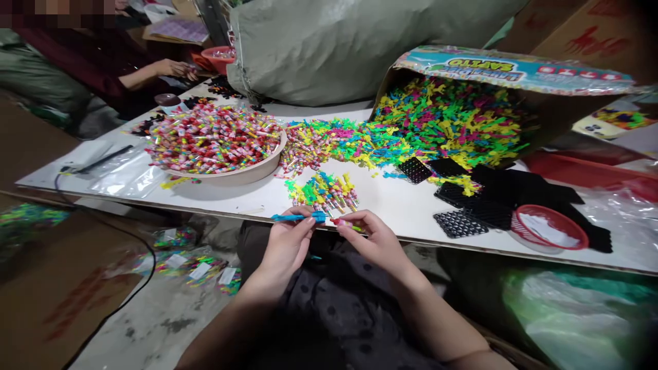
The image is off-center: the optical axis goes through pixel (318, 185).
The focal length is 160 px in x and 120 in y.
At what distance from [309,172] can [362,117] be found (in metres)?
0.506

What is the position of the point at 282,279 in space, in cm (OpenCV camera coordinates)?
(-4.8, 16.7, 21.6)

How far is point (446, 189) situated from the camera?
48.8 centimetres

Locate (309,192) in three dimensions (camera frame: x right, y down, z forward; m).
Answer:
(-0.024, 0.025, 0.456)

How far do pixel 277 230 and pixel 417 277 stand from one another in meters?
0.203

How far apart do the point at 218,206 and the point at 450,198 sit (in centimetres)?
66.2

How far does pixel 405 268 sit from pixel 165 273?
1.022 m

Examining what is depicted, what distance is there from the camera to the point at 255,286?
210 mm

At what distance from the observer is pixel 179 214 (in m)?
1.030

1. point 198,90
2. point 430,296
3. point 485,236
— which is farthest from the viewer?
point 198,90

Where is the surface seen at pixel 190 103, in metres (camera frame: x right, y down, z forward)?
(-0.580, -0.497, 0.729)

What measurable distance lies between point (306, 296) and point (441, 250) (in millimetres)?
941

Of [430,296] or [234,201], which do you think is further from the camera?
[234,201]

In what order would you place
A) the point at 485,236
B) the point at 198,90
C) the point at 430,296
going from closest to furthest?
the point at 430,296, the point at 485,236, the point at 198,90

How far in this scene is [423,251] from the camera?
94.2 centimetres

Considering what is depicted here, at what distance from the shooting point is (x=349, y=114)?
0.771 metres

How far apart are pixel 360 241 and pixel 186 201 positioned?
1.588 ft

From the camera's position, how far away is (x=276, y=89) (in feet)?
2.220

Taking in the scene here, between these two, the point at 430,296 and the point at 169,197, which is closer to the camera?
the point at 430,296

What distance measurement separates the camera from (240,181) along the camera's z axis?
486 millimetres

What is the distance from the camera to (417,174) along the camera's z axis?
1.693 ft

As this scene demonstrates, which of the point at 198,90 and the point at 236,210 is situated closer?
the point at 236,210

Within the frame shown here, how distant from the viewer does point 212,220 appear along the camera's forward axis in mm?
1006
